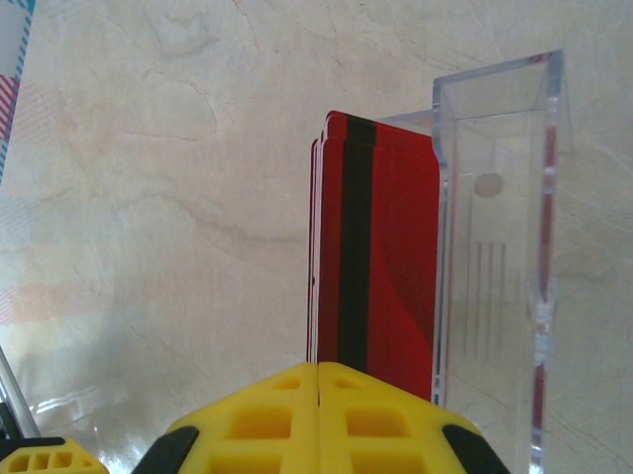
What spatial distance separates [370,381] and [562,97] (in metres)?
0.137

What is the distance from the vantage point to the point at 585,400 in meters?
0.146

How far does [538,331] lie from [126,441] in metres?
0.340

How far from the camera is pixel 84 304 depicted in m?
0.372

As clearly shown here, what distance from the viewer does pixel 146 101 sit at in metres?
0.308

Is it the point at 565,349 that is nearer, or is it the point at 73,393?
the point at 565,349

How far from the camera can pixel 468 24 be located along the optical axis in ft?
0.553

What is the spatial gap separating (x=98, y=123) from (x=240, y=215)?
0.670ft

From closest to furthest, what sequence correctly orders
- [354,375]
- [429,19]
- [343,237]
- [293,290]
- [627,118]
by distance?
[354,375] → [343,237] → [627,118] → [429,19] → [293,290]

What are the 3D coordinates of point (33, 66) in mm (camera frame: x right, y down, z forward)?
(-323, -194, 436)

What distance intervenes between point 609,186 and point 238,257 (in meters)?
0.194

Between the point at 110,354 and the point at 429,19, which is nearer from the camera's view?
the point at 429,19

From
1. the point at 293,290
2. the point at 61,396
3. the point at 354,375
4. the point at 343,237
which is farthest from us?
the point at 61,396

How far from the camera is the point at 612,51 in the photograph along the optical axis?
14.0 centimetres

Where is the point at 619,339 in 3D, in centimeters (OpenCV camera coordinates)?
(10.9, 3.7, 14.0)

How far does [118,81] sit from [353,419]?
357mm

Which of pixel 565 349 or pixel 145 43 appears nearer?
pixel 565 349

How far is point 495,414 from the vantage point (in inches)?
6.43

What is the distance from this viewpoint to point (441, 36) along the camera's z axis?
0.175 meters

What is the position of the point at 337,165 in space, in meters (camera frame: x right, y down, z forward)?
(0.005, -0.018, 0.100)

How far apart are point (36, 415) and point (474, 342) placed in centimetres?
50.5

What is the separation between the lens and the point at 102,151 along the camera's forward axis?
13.72 inches

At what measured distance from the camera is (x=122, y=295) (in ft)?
1.088
